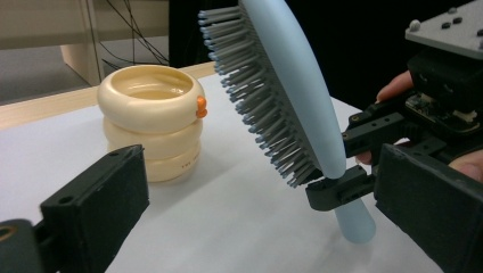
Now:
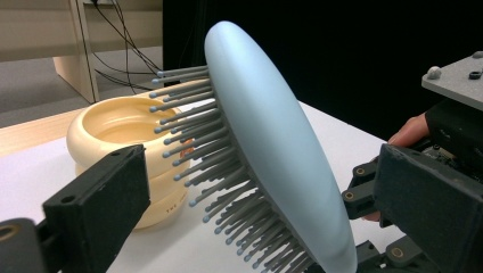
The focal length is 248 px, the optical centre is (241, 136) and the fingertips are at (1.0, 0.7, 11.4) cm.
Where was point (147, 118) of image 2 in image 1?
[164, 87]
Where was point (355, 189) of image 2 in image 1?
[350, 131]
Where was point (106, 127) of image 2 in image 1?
[131, 91]
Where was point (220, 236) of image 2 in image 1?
[234, 186]
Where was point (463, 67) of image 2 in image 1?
[438, 21]
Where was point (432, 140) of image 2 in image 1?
[415, 89]
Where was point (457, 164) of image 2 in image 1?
[434, 106]
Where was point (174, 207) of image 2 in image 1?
[189, 164]
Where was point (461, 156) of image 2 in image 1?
[437, 96]
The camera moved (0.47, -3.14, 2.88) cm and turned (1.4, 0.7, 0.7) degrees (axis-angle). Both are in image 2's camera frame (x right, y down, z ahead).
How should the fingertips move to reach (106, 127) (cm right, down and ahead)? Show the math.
Match in image 1: (131, 91)
Lens distortion: small
With the camera's turn undone = (131, 91) rotated by (-1.4, -0.7, -0.7) degrees = (127, 98)
Parallax in y = 98 - 127 = -29 px
Pixels from centre = 98 - 136 = -38 px
Depth = (focal length * move down - pixels from centre * move ahead) / parallax = (248 * (-3.14) - (-38) * 2.88) / (-29) = (-778.72 - (-109.44)) / (-29) = -669.28 / (-29) = 23.1 cm
Right of the camera = (x - centre x) * depth / focal length = (106 - 241) * 23.1 / 248 = -12.6 cm
Down from the camera = (y - centre y) * depth / focal length = (127 - 136) * 23.1 / 248 = -0.8 cm
From the fingertips = (right, down, depth) - fingertips = (-12.6, -0.8, 23.1) - (1.0, 0.7, 11.4) = (-13.6, -1.5, 11.7) cm
Between the fingers? no
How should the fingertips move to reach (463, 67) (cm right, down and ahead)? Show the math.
Match in image 1: (438, 21)
Lens distortion: small
With the camera's turn undone = (438, 21) rotated by (-1.4, -0.7, -0.7) degrees = (430, 27)
Parallax in y = 27 - 67 = -40 px
Pixels from centre = 27 - 136 = -109 px
Depth = (focal length * move down - pixels from centre * move ahead) / parallax = (248 * (-3.14) - (-109) * 2.88) / (-40) = (-778.72 - (-313.92)) / (-40) = -464.8 / (-40) = 11.6 cm
Right of the camera = (x - centre x) * depth / focal length = (463 - 241) * 11.6 / 248 = 10.4 cm
Down from the camera = (y - centre y) * depth / focal length = (67 - 136) * 11.6 / 248 = -3.2 cm
From the fingertips = (right, down, depth) - fingertips = (10.4, -3.2, 11.6) - (1.0, 0.7, 11.4) = (9.4, -3.9, 0.2) cm
Between the fingers? no
